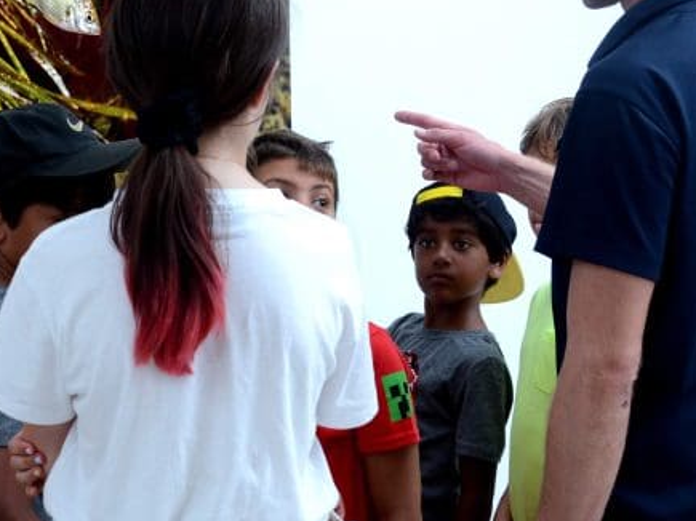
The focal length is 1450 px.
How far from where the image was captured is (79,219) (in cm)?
148

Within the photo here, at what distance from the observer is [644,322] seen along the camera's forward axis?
1.71 meters

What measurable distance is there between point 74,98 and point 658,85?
1235mm

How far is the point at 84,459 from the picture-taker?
147cm

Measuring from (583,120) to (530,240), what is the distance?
173 centimetres

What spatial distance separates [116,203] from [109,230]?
28 millimetres

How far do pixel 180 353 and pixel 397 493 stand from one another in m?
0.67

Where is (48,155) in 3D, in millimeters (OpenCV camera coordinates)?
(-430, -150, 2059)

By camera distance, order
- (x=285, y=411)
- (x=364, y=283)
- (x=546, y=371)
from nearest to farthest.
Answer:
1. (x=285, y=411)
2. (x=546, y=371)
3. (x=364, y=283)

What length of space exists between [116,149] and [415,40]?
1.24 metres

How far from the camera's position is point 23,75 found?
99.3 inches

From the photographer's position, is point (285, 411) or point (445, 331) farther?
point (445, 331)

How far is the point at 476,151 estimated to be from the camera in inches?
81.2

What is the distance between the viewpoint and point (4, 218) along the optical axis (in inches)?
81.6

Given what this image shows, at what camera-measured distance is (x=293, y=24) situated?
9.66 ft

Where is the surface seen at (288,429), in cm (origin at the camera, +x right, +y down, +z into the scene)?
(-6, 17, 148)

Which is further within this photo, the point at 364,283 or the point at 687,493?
the point at 364,283

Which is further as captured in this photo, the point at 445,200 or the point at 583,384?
the point at 445,200

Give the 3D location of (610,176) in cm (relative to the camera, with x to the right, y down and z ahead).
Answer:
(29, -10, 168)

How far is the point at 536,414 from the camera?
7.53ft

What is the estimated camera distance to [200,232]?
1408mm

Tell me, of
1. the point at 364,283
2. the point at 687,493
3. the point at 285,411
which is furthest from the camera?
the point at 364,283

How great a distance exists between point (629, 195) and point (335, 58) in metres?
1.45
